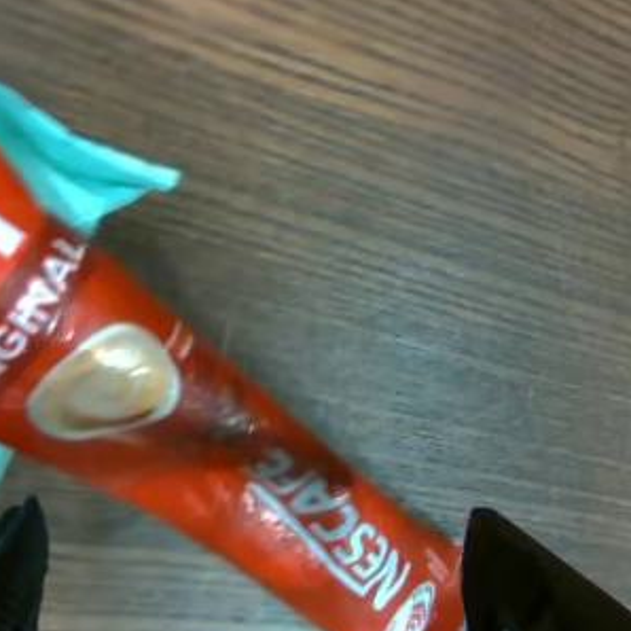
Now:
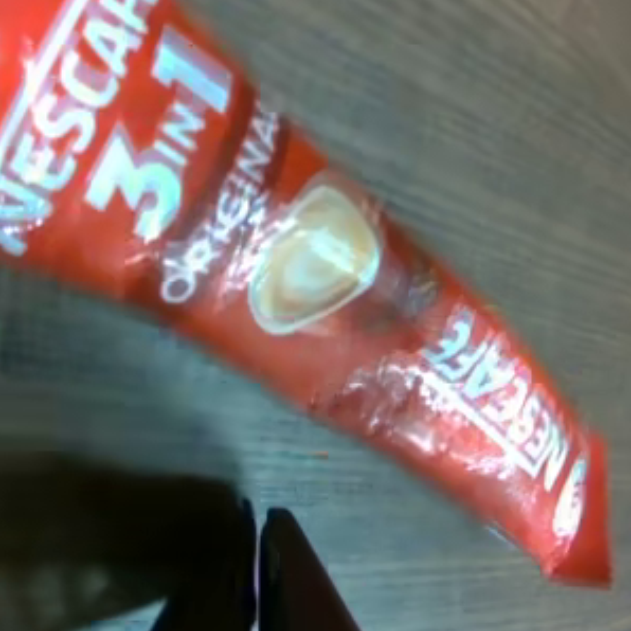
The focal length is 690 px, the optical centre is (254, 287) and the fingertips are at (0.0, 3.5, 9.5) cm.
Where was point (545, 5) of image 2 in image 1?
[596, 159]
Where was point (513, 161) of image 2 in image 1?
[581, 274]
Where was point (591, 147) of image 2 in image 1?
out of view
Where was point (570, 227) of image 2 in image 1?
out of view
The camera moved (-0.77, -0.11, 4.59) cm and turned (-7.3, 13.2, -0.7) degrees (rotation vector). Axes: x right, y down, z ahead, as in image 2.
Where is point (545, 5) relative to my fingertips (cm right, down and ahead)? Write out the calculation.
In image 1: (596, 159)
Lens distortion: small
With the camera's turn undone = (596, 159) rotated by (7.3, -13.2, 0.7) degrees = (424, 83)
Shift in x = 424 - 545 = -121 px
Pixels from centre = 424 - 254 = 170 px
Depth = (focal length * move right - pixels from centre * move ahead) / shift = (690 * (-0.77) - 170 * 4.59) / (-121) = (-531.3 - 780.3) / (-121) = -1311.6 / (-121) = 10.8 cm
Right of the camera = (x - centre x) * depth / focal length = (545 - 254) * 10.8 / 690 = 4.6 cm
Down from the camera = (y - centre y) * depth / focal length = (5 - 287) * 10.8 / 690 = -4.4 cm
Offset = (right, down, depth) - fingertips = (4.6, -4.4, 10.8) - (0.0, 3.5, 9.5) = (4.6, -7.9, 1.3) cm
Between the fingers? no
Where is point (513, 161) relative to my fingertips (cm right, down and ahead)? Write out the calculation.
In image 1: (581, 274)
Lens distortion: small
With the camera's turn undone = (581, 274) rotated by (7.3, -13.2, 0.7) degrees = (405, 192)
Shift in x = 405 - 513 = -108 px
Pixels from centre = 405 - 254 = 151 px
Depth = (focal length * move right - pixels from centre * move ahead) / shift = (690 * (-0.77) - 151 * 4.59) / (-108) = (-531.3 - 693.09) / (-108) = -1224.39 / (-108) = 11.3 cm
Right of the camera = (x - centre x) * depth / focal length = (513 - 254) * 11.3 / 690 = 4.2 cm
Down from the camera = (y - centre y) * depth / focal length = (161 - 287) * 11.3 / 690 = -2.1 cm
Offset = (right, down, depth) - fingertips = (4.2, -2.1, 11.3) - (0.0, 3.5, 9.5) = (4.2, -5.6, 1.8) cm
Between the fingers? no
